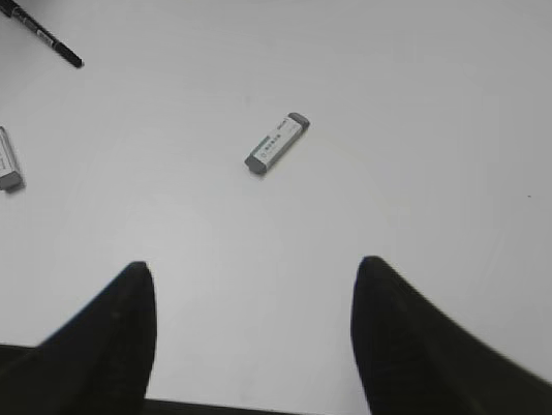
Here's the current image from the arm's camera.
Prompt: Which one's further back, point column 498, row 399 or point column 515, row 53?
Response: I'd go with point column 515, row 53.

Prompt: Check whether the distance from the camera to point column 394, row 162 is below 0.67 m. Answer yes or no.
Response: Yes.

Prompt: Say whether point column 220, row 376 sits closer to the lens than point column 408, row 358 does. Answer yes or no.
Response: No.

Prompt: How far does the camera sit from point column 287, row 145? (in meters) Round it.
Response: Roughly 0.39 m.

